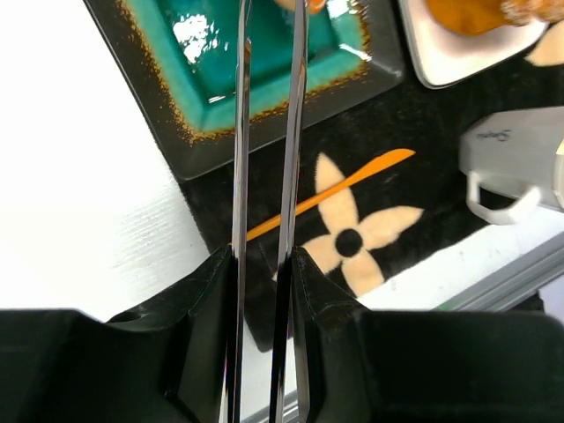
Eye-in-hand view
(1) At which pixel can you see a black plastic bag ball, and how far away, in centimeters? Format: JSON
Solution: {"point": null, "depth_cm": null}
(2) Where in the image can you see a teal plate? Format: JSON
Solution: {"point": [204, 75]}
